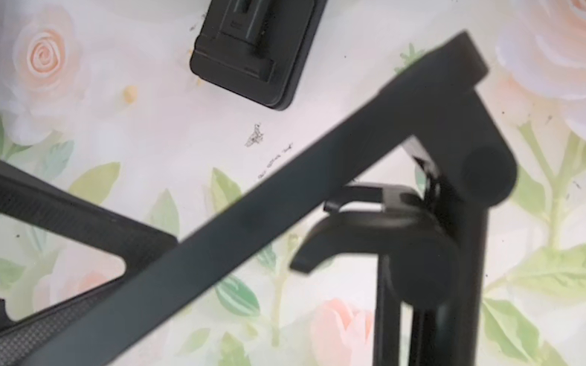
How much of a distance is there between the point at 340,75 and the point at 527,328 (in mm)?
171

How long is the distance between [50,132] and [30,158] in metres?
0.02

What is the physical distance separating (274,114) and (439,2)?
12.1 centimetres

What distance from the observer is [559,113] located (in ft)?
0.81

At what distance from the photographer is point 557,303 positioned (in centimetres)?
25.2

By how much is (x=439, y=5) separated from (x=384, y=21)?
35mm

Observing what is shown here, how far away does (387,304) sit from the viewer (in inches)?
3.68

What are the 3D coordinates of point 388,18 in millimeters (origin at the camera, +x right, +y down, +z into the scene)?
(59, -93, 288)

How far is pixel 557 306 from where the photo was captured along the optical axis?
252mm

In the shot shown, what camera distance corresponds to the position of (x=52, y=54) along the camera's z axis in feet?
1.30

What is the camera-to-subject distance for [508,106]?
25.9 cm

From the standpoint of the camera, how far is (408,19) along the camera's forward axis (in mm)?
282

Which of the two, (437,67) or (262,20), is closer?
(437,67)

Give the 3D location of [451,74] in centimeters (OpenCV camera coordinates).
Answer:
(2.4, -1.5, 7.1)

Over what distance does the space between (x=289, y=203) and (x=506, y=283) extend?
0.23m

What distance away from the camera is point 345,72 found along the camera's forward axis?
301mm

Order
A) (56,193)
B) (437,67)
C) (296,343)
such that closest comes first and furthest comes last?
1. (437,67)
2. (56,193)
3. (296,343)

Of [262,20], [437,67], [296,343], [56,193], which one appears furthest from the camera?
[296,343]

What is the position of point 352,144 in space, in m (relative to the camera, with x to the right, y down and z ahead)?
(0.009, -0.005, 0.073)

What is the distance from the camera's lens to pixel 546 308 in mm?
254

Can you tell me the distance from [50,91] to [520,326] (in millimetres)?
352

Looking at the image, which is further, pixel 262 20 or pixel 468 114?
pixel 262 20
